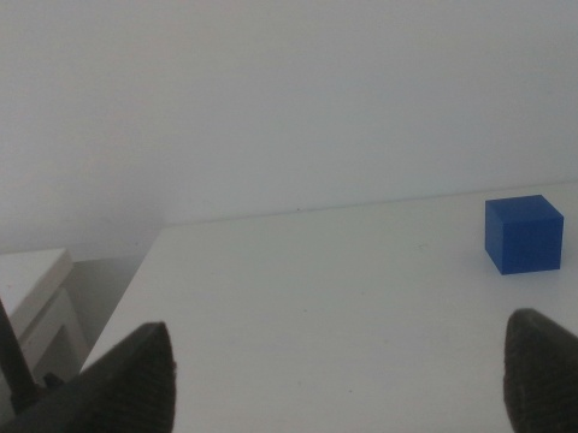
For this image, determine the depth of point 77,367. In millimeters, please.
641mm
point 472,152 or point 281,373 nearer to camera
Point 281,373
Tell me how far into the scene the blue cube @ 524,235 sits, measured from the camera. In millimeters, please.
449mm
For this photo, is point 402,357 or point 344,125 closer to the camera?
Point 402,357
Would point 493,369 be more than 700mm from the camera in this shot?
No
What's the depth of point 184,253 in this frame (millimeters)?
602mm
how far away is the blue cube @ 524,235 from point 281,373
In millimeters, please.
232mm
